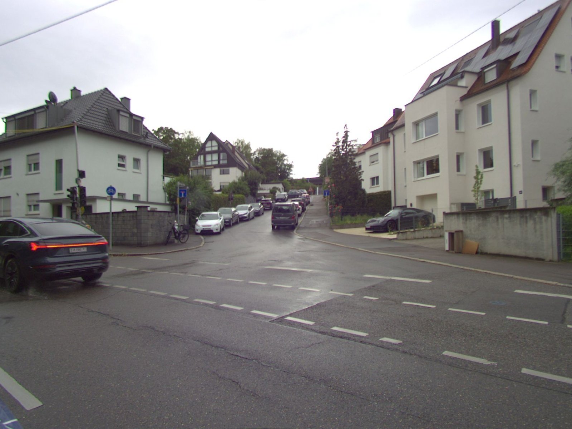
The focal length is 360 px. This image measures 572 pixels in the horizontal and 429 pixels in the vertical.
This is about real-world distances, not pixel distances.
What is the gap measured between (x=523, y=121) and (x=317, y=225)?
51.1 ft

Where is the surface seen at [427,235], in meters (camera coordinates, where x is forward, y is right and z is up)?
(18.57, 7.14, -1.02)

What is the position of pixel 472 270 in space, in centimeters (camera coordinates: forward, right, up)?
(935, 469, -137)

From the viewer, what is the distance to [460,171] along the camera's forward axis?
2639 centimetres

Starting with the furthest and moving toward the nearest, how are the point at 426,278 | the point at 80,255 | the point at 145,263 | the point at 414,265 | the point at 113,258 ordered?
1. the point at 145,263
2. the point at 414,265
3. the point at 426,278
4. the point at 113,258
5. the point at 80,255

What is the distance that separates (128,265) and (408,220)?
14.3m

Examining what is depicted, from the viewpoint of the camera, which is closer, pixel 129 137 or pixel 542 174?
pixel 542 174

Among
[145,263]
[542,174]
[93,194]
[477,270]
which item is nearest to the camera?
[477,270]

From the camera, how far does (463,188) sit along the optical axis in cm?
2586

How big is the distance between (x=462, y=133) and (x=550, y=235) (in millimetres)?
17268

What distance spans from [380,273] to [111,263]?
20.9 feet

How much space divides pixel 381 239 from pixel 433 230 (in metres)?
2.63

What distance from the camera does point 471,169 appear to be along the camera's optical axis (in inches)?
1008

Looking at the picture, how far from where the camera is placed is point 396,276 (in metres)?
8.65

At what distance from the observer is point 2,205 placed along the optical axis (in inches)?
1087

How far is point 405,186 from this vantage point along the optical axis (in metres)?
32.2

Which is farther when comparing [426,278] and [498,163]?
[498,163]

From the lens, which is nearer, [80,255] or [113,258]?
[80,255]

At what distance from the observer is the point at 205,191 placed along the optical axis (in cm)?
2714

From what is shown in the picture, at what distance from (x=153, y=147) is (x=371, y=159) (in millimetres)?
28485

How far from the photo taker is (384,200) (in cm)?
3500

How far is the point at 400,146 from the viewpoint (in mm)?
32867

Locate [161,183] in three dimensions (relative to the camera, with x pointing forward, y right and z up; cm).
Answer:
(3042, -1086, 261)
